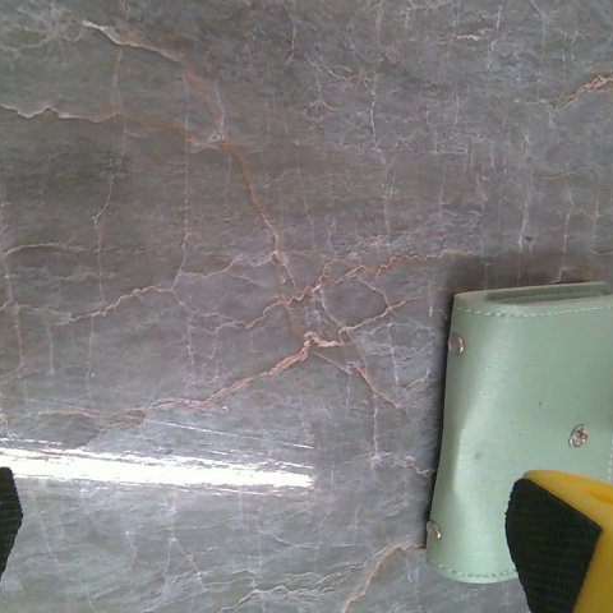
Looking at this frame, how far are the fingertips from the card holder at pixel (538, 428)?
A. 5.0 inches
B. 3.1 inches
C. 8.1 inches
A
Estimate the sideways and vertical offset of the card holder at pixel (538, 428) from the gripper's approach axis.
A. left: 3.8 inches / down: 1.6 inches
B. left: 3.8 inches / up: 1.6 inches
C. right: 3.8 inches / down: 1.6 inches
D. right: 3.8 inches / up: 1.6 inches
C
